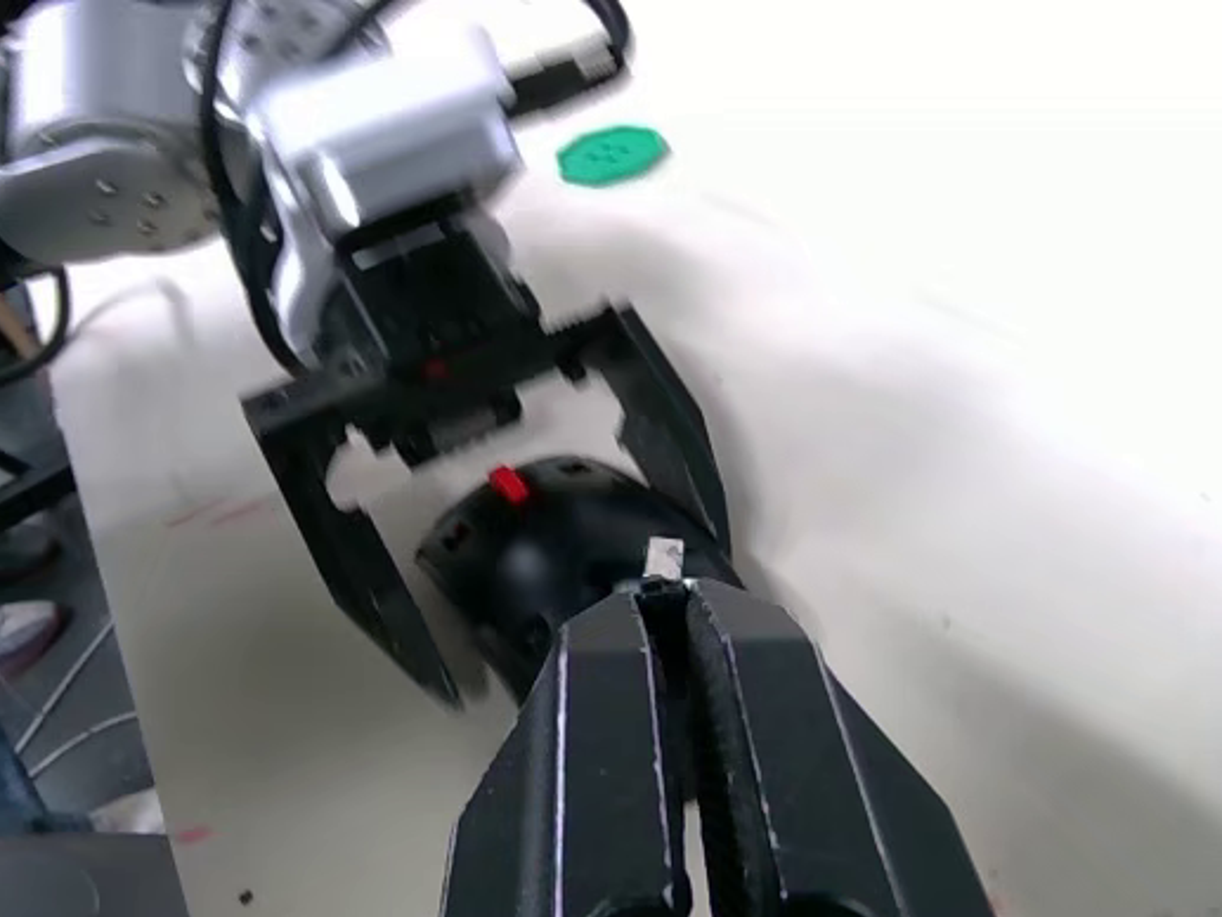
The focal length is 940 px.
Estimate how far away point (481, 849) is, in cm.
6.4
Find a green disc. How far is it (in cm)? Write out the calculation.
Position in the image: (611, 154)
Opposite edges: (562, 169), (662, 141)
Span in pixels = √((662 - 562)² + (169 - 141)²) = 104 px
True span ≈ 4.4 cm
Depth = focal length × true span / span in pixels = 940 × 4.4 / 104 = 39.8 cm
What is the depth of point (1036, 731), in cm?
18.8
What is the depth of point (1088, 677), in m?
0.193
